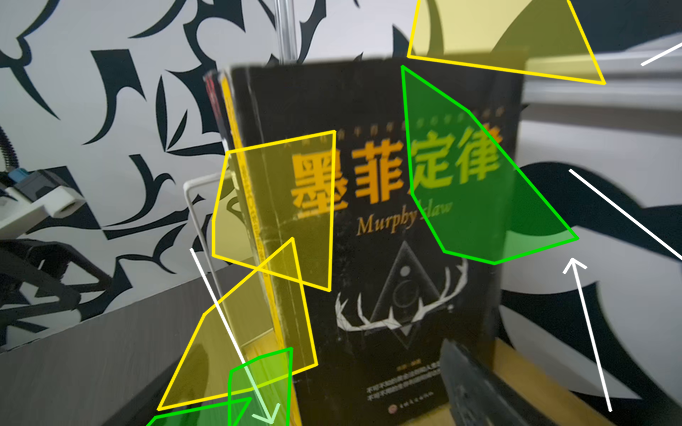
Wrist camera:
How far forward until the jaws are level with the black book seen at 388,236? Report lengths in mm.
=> ~49 mm
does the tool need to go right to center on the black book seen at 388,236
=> Yes
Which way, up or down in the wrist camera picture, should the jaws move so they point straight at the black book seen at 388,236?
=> Up
